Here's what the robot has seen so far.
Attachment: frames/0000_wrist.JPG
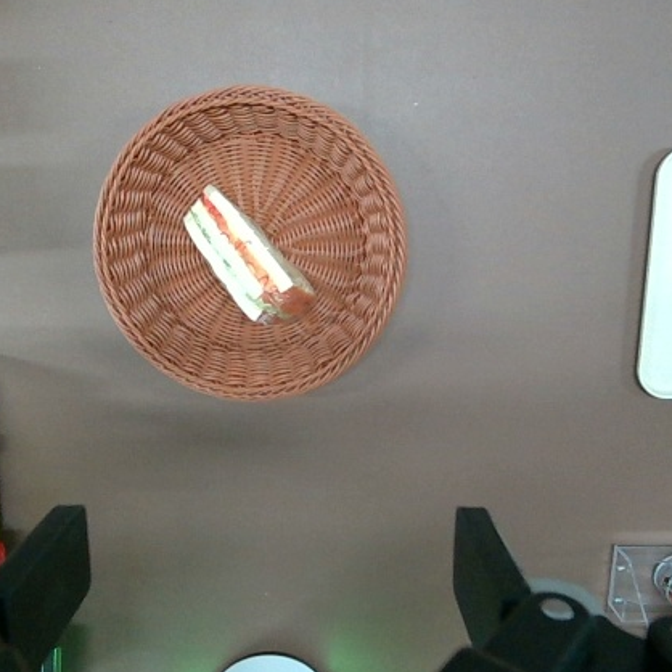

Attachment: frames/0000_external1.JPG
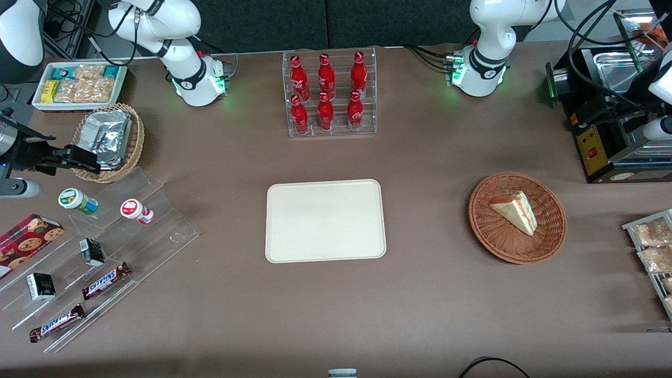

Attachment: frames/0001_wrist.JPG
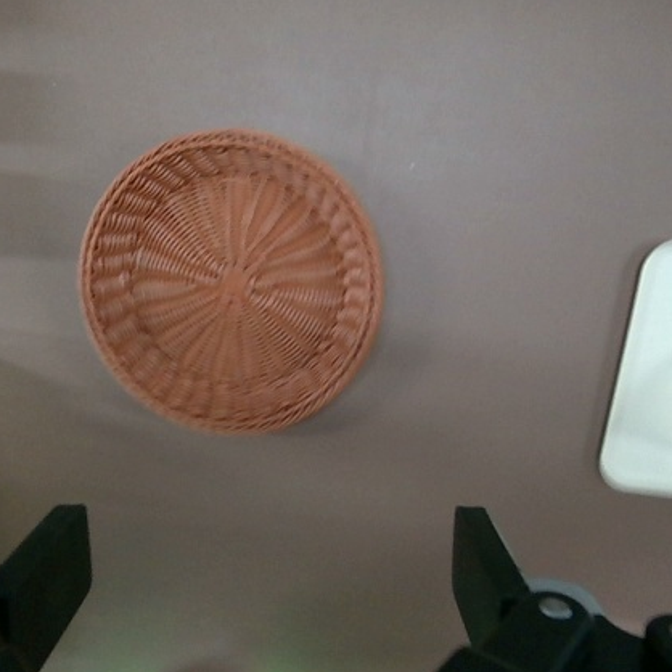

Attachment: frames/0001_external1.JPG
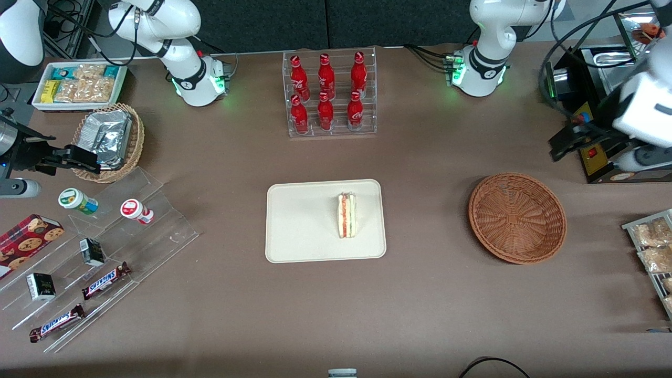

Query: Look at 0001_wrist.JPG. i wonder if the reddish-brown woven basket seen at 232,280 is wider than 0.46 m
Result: Nope
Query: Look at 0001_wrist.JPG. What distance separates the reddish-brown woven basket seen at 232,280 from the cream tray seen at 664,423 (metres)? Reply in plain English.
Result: I get 0.477 m.
